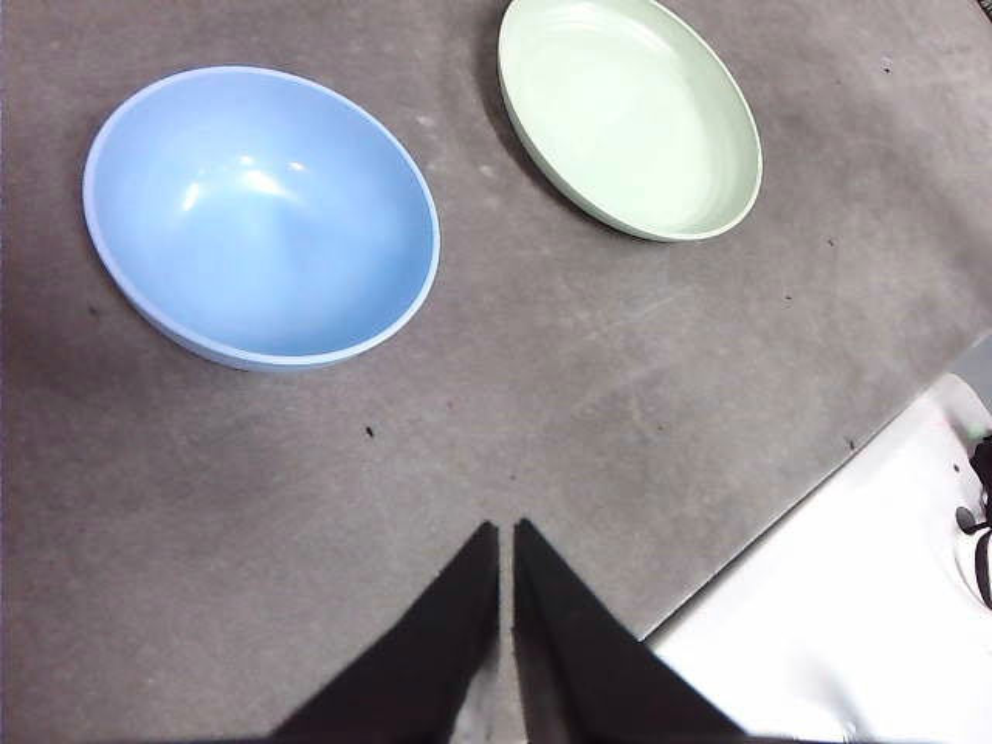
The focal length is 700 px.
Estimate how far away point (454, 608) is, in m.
0.090
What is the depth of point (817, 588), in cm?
40.8
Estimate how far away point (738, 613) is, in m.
0.378
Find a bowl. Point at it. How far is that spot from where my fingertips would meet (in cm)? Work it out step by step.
Where the fingertips would meet: pixel (513, 542), depth ≈ 12.3 cm
Bowl: pixel (261, 214), depth ≈ 33.1 cm
Ahead = object depth − fingertip depth = 33.1 − 12.3 = 20.8 cm
Right of the fingertips ≈ -11.7 cm
Down from the fingertips ≈ -10.4 cm
Distance = √(ahead² + right² + down²) = √(20.8² + (-11.7)² + (-10.4)²) = 26.0 cm
